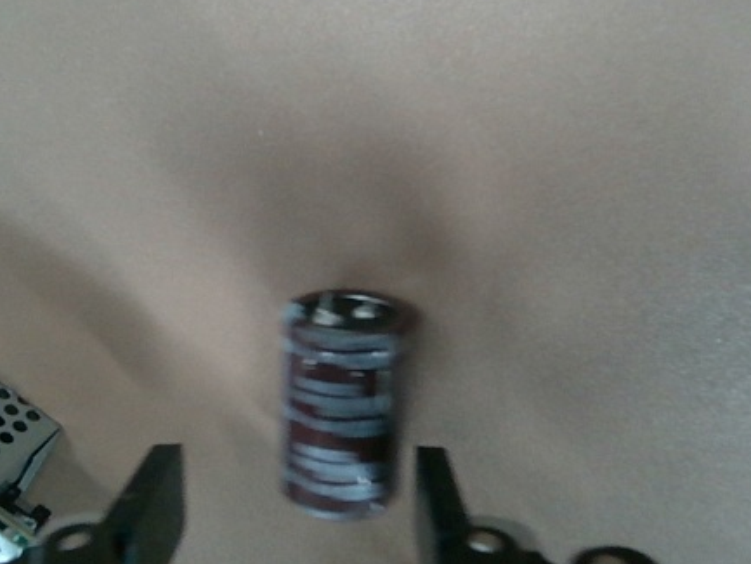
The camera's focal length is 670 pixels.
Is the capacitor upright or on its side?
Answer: Upright, terminals on top
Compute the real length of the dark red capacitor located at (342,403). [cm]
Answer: That's around 5.2 cm.
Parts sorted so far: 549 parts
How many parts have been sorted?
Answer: So far, 549 parts have been sorted.
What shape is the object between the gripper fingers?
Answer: A cylinder
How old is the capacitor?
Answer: I can't tell its age from the photo.
